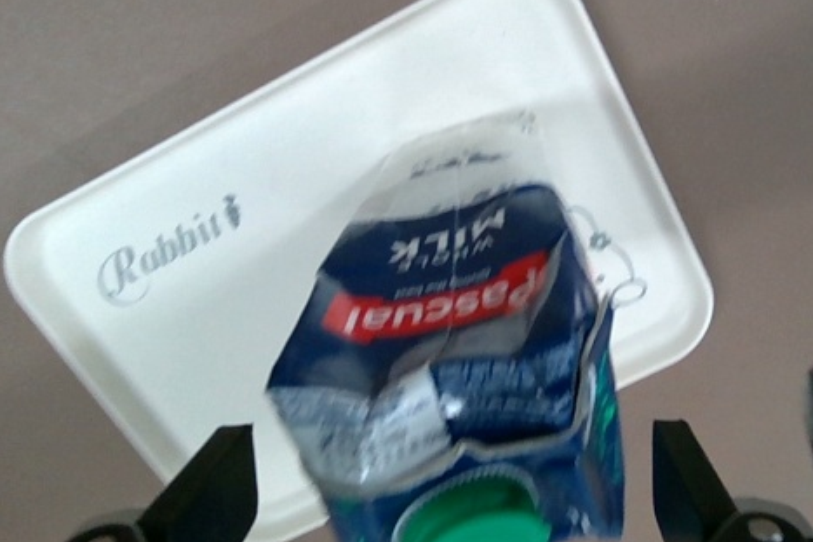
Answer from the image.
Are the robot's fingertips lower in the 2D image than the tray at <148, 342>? Yep.
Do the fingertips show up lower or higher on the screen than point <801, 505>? The fingertips are higher in the camera image.
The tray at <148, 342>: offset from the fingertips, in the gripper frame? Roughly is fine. Move the gripper 17 cm left, 4 cm down and 18 cm forward.
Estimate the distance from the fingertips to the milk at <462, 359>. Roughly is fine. About 4 cm from the milk at <462, 359>.
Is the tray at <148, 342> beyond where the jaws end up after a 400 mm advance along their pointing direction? nope
